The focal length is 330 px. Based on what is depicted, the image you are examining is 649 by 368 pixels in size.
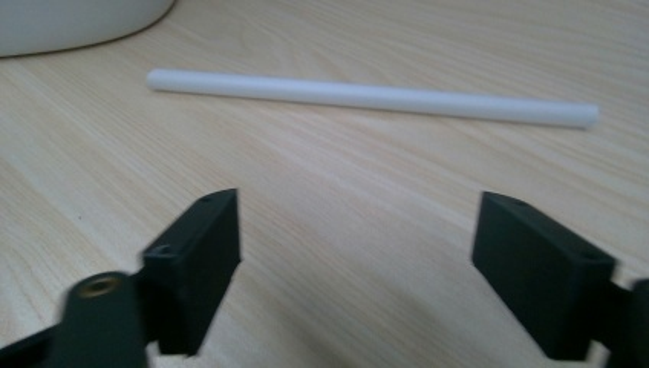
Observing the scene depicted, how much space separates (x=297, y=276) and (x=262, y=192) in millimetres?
42

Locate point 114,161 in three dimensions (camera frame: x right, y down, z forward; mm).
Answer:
(-100, -10, 158)

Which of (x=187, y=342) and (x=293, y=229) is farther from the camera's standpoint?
(x=293, y=229)

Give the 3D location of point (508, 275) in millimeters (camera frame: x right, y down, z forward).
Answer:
(45, 22, 80)

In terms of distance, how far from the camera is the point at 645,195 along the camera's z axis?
0.15m

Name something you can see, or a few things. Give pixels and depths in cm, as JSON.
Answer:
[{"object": "white straw", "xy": [368, 95], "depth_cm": 17.3}]

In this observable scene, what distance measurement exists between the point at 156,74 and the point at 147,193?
72mm

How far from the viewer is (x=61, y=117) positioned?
0.17m

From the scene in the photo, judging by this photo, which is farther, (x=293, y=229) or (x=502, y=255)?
(x=293, y=229)

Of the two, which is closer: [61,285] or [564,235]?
[564,235]

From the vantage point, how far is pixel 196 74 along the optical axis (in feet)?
0.59

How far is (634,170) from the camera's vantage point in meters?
0.15

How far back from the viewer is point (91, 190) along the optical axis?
14.9 cm

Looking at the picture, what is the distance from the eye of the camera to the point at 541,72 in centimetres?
19.0

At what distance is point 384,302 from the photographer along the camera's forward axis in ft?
0.40

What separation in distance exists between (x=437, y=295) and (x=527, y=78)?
0.459 feet

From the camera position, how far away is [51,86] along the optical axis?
0.19 m

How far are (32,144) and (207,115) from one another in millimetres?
85
